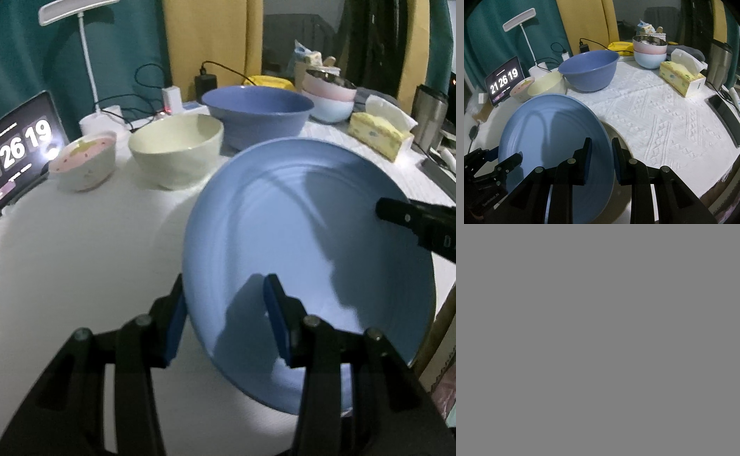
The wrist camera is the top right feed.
[request] Depth reading at the tilted blue plate at (553,138)?
[reply] 14.5 centimeters
[request] How far apart, point to point, are the point at (526,63) and the tilted blue plate at (553,138)?
[reply] 53.0 centimeters
[request] Please identify which of the cream bowl at (546,85) and the point at (522,156) is nearest the camera.
[reply] the point at (522,156)
[request] How far into the scene is the point at (667,61), counting from the camera?
[reply] 24.7 centimeters
